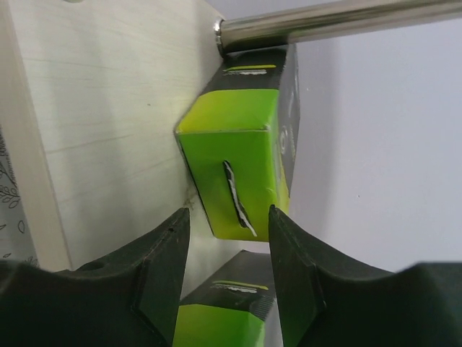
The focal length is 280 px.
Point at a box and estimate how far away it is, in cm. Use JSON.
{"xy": [238, 134], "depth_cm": 14.6}
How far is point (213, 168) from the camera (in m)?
0.17
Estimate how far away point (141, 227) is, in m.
0.13
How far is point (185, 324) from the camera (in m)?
0.14
